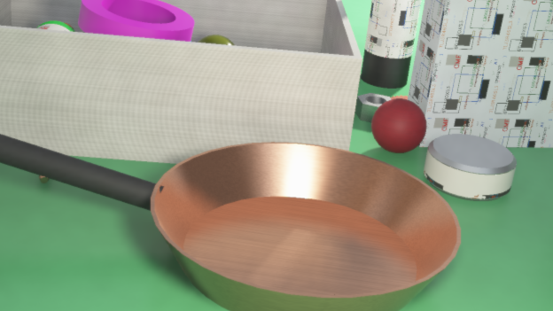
camera-to-can at (470, 167) distance (millimeters):
775
depth to the ball at (399, 126) (millimeters):
835
distant one of point (218, 18), the pan at (274, 225):
point (218, 18)
point (479, 124) depth (from camera) (millimeters):
891
point (47, 153) z-depth (millimeters):
657
sensor-to-point (360, 28) distance (millimeters):
1274
